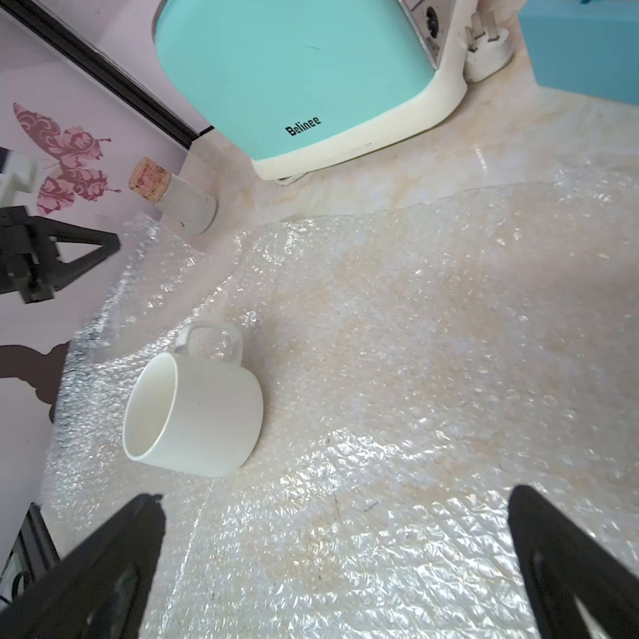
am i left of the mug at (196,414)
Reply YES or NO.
NO
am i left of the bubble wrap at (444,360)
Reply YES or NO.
YES
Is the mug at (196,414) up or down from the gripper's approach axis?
down
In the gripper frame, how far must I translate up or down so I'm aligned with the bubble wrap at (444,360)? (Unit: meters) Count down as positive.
0.049
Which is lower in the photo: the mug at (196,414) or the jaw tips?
the jaw tips
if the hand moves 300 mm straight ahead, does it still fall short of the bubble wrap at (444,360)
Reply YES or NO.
NO
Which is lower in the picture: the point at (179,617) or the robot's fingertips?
the point at (179,617)
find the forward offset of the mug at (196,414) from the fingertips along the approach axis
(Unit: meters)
0.151
